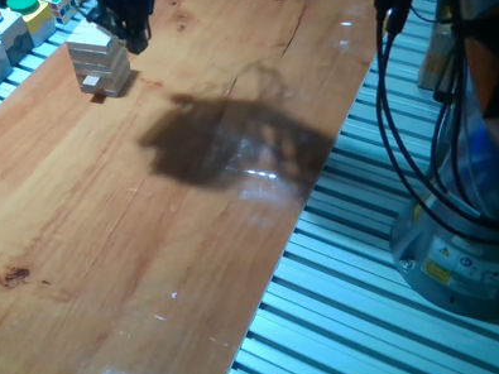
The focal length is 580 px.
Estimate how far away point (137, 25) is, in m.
0.86
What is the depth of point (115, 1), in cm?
79.1
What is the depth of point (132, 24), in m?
0.83
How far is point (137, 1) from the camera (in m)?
0.82
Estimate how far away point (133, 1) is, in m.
0.82
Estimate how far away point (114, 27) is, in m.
0.80
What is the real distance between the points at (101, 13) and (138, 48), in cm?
9.3
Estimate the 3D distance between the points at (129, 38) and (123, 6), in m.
0.06
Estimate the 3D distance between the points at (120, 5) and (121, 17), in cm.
2.3
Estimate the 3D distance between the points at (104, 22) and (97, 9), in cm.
2.0
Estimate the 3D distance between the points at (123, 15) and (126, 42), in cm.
4.6
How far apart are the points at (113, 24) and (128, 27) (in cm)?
3.2
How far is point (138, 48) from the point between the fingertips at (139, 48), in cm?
1.8
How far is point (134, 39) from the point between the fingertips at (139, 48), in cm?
2.9
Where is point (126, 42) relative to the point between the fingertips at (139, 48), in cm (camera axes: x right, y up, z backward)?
-1.5, 0.5, 2.5
